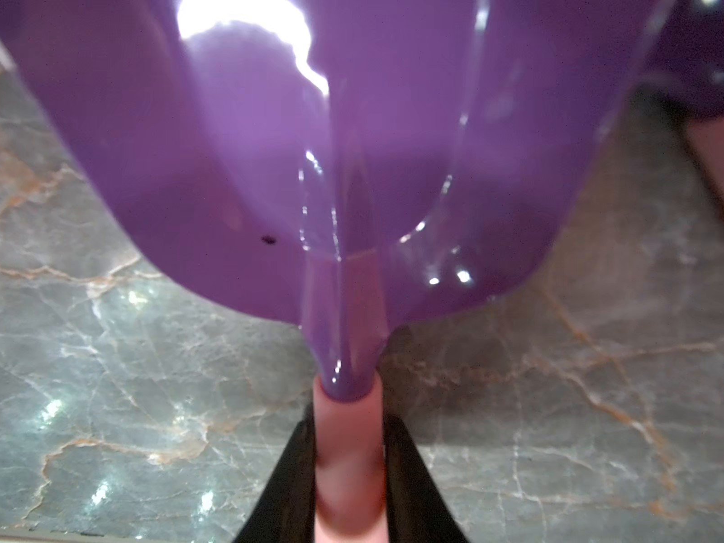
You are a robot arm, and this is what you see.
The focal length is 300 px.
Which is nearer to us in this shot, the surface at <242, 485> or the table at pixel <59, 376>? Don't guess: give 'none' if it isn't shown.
table at pixel <59, 376>
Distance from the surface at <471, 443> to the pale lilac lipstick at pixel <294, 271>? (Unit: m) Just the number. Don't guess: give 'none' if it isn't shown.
none
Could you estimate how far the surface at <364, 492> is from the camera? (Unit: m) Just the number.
0.080
